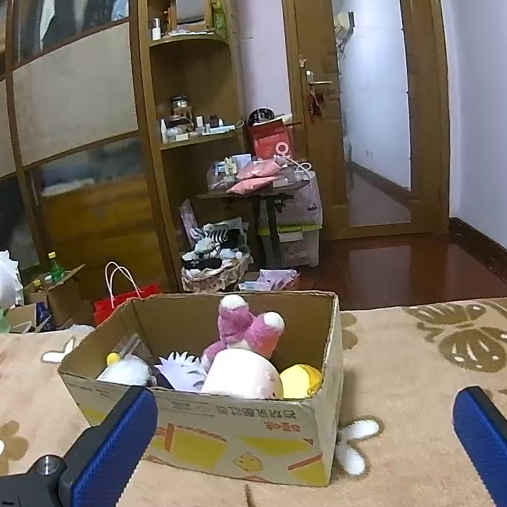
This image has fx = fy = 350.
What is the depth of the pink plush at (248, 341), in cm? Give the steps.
Physical span ≈ 5.5 cm
Edges: (218, 331), (273, 349)
Span in pixels = √((273 - 218)² + (349 - 331)²) = 58 px
Depth = focal length · physical span / span in pixels = 350 · 5.5 / 58 = 33.2 cm
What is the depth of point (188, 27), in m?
1.074
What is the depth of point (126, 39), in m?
0.990
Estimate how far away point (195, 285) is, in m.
1.320
